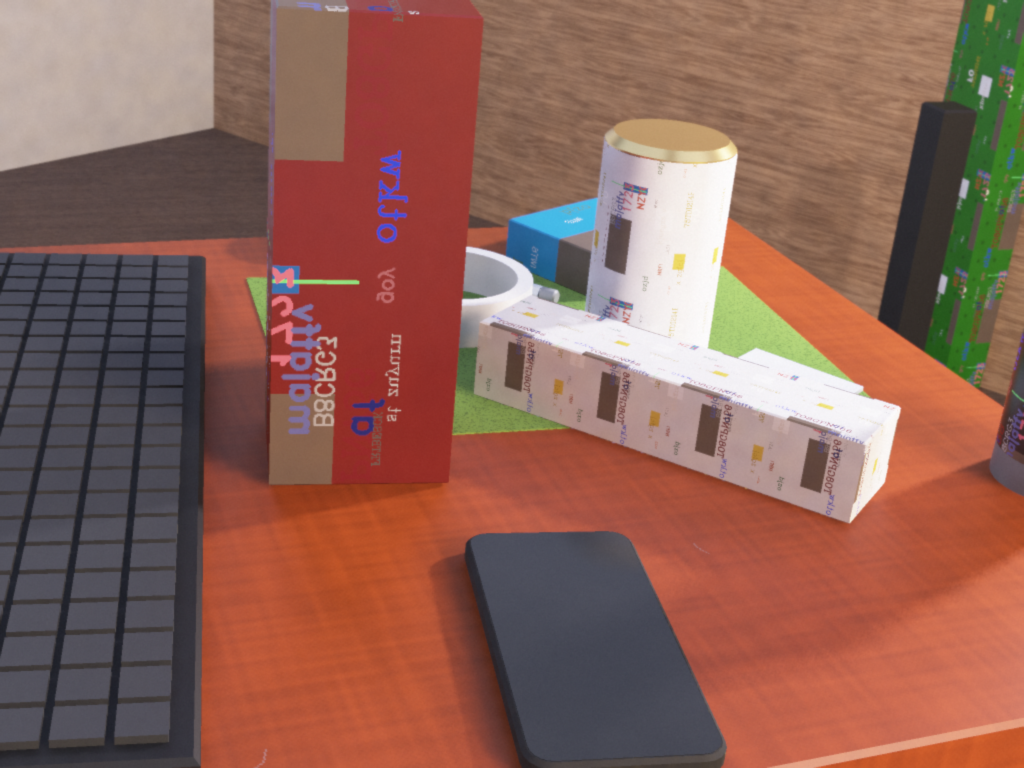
What's the distance between the can located at (661, 226) and the phone located at (587, 654) (meters)?
around 0.264 metres
How far away does the can located at (661, 226) sit from the point where this was shot (meters)?
around 0.709 metres
Range to the box located at (688, 405) (meters)?
around 0.653 metres
What depth would a depth sensor at the camera report for the phone located at (587, 654) (meters)?
around 0.515 metres
distance camera the spot at pixel (660, 283)
Use meters.
around 0.721 metres
Give me the range from the camera to the spot at pixel (451, 106). Use meters.
around 0.561 metres
what depth is the spot at pixel (809, 437) at
Use meters.
around 0.627 metres
